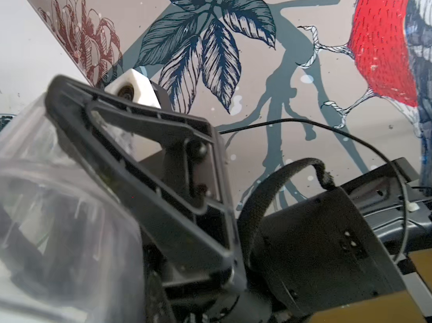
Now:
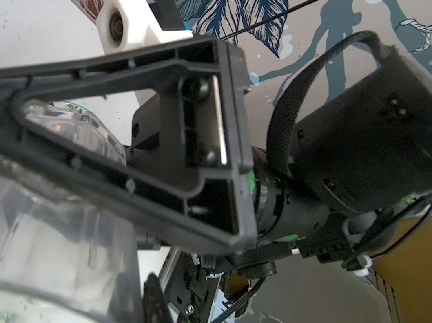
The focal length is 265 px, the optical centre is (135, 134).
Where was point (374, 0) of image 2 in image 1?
[306, 80]
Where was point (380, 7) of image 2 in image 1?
[311, 87]
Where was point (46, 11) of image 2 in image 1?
[16, 26]
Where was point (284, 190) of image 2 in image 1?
moved
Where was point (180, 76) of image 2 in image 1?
moved
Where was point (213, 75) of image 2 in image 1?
moved
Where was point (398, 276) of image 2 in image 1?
out of view
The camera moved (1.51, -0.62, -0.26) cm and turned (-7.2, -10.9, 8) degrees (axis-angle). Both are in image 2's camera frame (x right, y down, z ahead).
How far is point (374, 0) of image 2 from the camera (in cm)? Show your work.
Match in image 1: (306, 80)
Lens distortion: small, but non-square pixels can throw off triangulation
Depth by eye: about 41.7 cm
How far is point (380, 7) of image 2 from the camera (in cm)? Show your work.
Match in image 1: (311, 87)
Lens distortion: small, but non-square pixels can throw off triangulation
Depth by eye: about 41.8 cm
